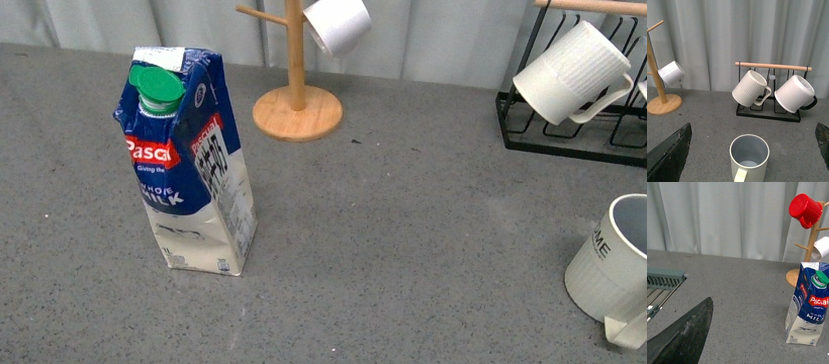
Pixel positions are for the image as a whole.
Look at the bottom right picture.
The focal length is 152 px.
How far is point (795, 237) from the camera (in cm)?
63.7
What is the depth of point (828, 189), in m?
0.548
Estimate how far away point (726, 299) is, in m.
0.491
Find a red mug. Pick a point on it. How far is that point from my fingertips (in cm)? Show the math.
Where the fingertips would meet: pixel (776, 302), depth ≈ 10.2 cm
Red mug: pixel (804, 210), depth ≈ 39.6 cm
Ahead = object depth - fingertip depth = 39.6 - 10.2 = 29.4 cm
Right of the fingertips ≈ 10.5 cm
Down from the fingertips ≈ -18.8 cm
Distance = sqrt(ahead^2 + right^2 + down^2) = sqrt(29.4^2 + 10.5^2 + (-18.8)^2) = 36.4 cm
